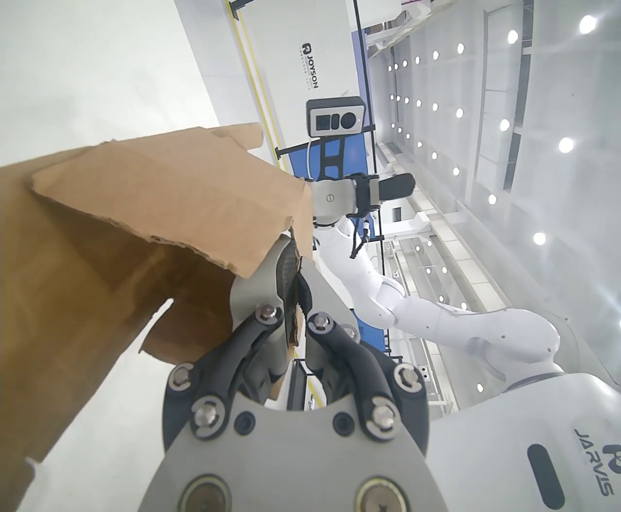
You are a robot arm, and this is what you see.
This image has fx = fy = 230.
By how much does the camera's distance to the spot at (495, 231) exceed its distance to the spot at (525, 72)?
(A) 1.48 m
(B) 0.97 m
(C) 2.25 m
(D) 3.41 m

A

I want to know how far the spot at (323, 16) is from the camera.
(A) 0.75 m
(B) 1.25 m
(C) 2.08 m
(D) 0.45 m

C

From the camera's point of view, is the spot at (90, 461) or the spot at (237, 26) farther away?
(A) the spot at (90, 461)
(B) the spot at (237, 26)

B

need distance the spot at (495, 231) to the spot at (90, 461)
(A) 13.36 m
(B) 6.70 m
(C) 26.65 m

B

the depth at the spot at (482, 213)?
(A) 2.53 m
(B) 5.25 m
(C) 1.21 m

B

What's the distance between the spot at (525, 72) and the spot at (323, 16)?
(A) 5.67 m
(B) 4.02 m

B

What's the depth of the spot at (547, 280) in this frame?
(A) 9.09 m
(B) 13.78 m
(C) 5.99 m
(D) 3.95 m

D

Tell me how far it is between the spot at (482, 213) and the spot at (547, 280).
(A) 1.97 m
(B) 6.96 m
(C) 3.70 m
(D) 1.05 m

A

